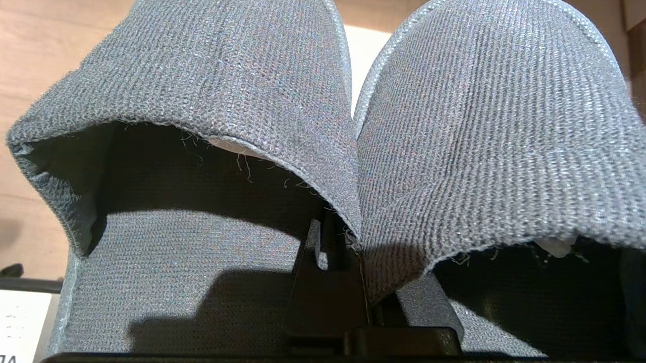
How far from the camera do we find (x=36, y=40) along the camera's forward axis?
69.0 centimetres

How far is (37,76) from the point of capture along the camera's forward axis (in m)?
0.67

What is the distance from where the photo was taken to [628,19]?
2.634 feet

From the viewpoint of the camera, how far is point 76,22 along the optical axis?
0.71 meters

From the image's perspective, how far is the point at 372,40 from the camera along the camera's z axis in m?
0.75

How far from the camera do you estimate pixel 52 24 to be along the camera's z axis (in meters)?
0.70

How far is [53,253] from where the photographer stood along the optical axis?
23.26 inches

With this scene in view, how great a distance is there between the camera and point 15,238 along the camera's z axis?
0.59 meters
